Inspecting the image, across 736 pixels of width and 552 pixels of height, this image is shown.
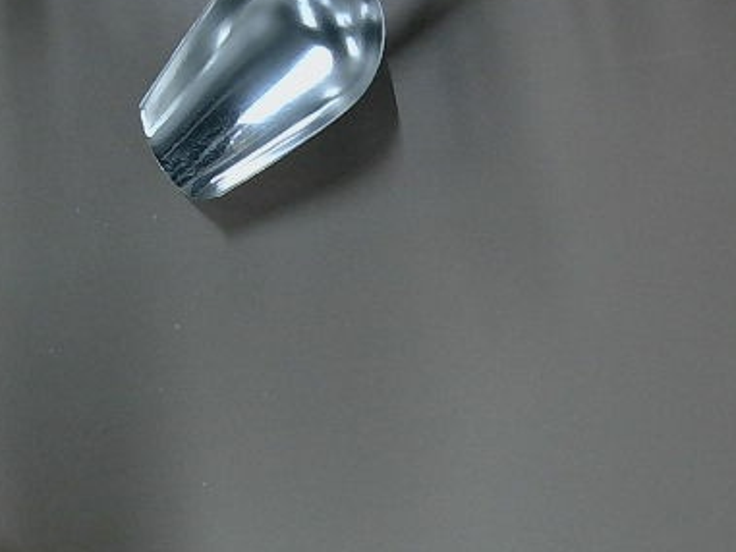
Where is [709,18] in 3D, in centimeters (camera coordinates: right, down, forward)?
(18.9, -14.2, 51.1)

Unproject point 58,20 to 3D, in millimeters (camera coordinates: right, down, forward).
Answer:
(-178, -147, 514)

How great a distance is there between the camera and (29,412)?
472 millimetres

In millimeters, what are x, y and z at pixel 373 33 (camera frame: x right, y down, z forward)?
(3, -123, 463)

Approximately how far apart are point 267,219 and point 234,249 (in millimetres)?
25

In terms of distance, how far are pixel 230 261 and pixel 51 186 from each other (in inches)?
4.37

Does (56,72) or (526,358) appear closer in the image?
(526,358)

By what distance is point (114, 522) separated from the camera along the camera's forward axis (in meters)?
0.461

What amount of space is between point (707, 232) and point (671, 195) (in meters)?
0.027

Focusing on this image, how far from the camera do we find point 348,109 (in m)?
0.459

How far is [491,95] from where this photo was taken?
50.4cm

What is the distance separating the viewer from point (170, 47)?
0.511 metres

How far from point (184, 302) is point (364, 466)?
5.18 inches

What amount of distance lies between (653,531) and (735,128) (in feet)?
0.726

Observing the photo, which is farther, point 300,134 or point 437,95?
point 437,95

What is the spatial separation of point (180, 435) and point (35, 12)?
10.17 inches

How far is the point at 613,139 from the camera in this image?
49.8 centimetres

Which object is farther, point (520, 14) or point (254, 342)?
point (520, 14)

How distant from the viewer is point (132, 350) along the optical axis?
478 millimetres

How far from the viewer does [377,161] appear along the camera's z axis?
0.497 metres

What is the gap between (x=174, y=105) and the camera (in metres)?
0.478
